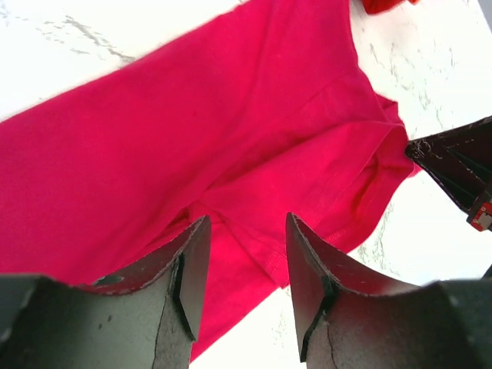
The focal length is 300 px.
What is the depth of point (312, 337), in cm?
8.6
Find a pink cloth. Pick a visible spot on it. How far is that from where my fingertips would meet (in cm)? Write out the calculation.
Where the fingertips would meet: pixel (246, 223), depth ≈ 14.9 cm
Pink cloth: pixel (251, 121), depth ≈ 24.7 cm
Forward = object depth − fingertip depth = 24.7 − 14.9 = 9.8 cm
Right of the fingertips ≈ 0.3 cm
Down from the fingertips ≈ -7.1 cm
Total distance = √(forward² + right² + down²) = √(9.8² + 0.3² + (-7.1)²) = 12.1 cm
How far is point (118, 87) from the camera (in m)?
0.21
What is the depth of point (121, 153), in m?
0.21
